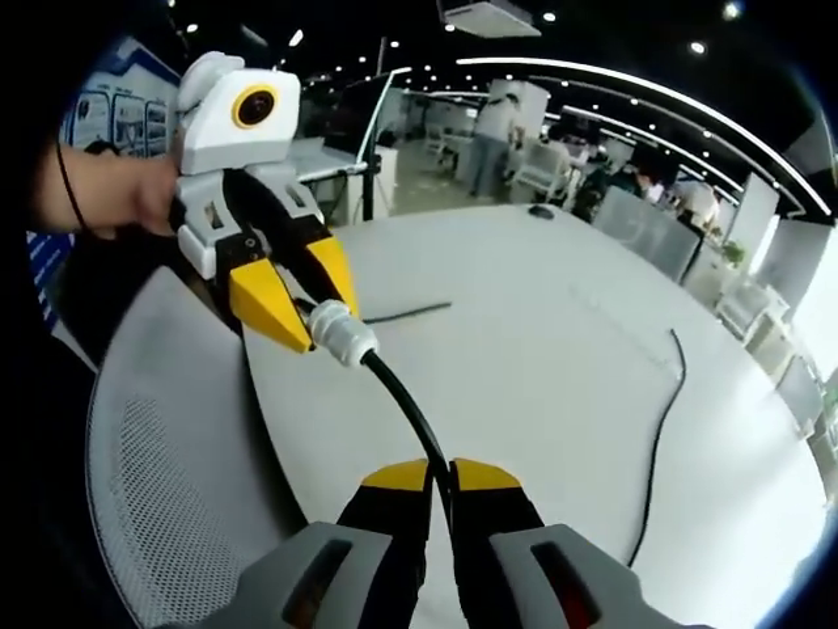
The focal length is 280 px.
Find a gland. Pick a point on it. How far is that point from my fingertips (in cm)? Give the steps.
Where the fingertips would meet: at (439, 452), depth ≈ 12.5 cm
Gland: at (338, 330), depth ≈ 10.9 cm
Ahead = object depth − fingertip depth = 10.9 − 12.5 = -1.6 cm
Right of the fingertips ≈ -4.2 cm
Down from the fingertips ≈ -6.0 cm
Straight-line distance = √(ahead² + right² + down²) = √((-1.6)² + (-4.2)² + (-6.0)²) = 7.5 cm
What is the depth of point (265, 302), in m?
0.103
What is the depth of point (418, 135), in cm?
451.8
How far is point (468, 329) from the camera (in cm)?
40.0
